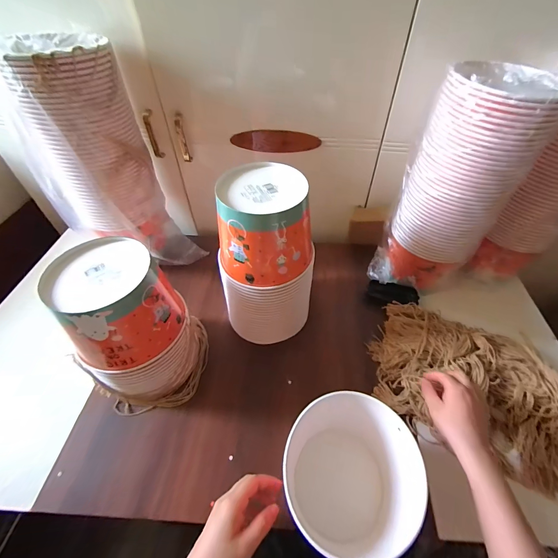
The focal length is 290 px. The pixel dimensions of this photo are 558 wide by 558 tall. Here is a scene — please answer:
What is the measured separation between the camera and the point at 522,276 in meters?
0.995

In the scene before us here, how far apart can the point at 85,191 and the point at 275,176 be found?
0.377 metres

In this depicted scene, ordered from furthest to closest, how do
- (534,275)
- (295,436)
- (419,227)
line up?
(534,275) > (419,227) > (295,436)

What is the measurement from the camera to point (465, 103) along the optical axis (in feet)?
1.191

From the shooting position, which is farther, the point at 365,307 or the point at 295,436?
the point at 365,307

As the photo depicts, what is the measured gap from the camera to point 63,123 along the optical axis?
46.9 centimetres

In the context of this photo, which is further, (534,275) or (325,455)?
(534,275)

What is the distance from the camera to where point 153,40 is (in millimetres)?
539

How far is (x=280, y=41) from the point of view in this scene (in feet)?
2.492

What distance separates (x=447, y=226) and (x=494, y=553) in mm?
430

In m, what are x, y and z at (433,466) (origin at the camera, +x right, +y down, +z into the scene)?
(0.247, 0.294, 0.473)

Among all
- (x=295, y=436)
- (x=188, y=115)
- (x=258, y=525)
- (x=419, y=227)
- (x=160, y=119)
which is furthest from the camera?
(x=188, y=115)

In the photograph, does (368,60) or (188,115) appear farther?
(368,60)

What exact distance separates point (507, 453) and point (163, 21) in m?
0.987

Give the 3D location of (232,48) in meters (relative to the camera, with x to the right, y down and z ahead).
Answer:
(-0.115, -0.596, 0.714)

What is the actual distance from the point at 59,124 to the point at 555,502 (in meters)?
0.954

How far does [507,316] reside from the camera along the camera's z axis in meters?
0.644

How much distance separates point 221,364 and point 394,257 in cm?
43.2

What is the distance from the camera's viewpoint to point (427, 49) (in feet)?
2.304

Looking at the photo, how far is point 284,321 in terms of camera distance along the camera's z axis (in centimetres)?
59.3

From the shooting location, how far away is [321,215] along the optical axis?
1.004 metres

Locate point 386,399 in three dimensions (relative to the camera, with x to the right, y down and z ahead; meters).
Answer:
(0.192, 0.208, 0.521)

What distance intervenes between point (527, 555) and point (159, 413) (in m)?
0.496
